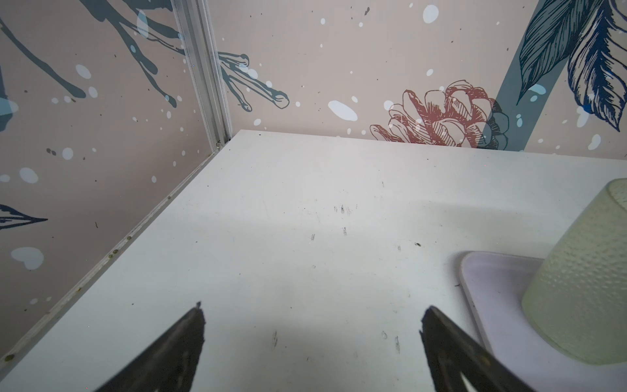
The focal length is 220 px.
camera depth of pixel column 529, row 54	0.367 meters
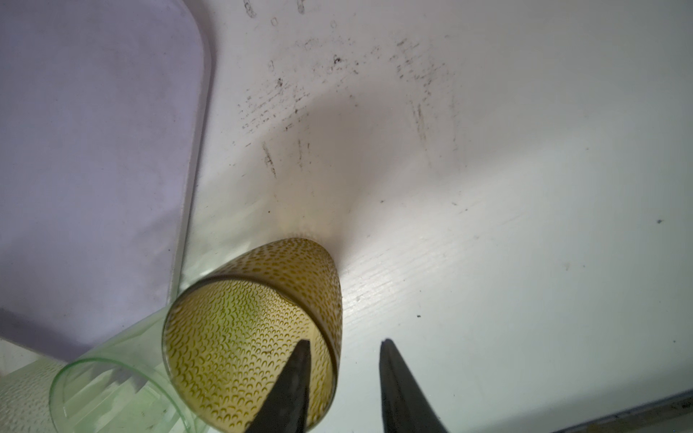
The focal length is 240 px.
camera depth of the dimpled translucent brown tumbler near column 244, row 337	0.137 meters
